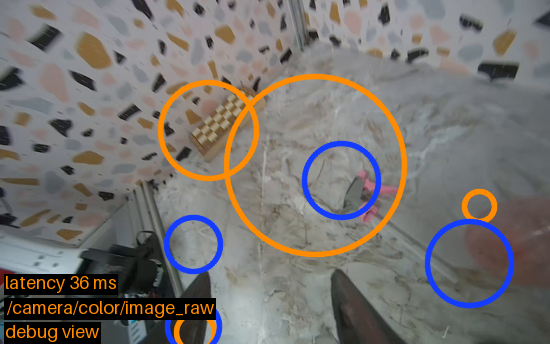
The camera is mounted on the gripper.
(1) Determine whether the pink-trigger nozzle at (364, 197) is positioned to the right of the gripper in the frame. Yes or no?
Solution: Yes
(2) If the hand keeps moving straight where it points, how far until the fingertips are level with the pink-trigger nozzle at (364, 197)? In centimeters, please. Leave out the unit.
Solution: 23.7
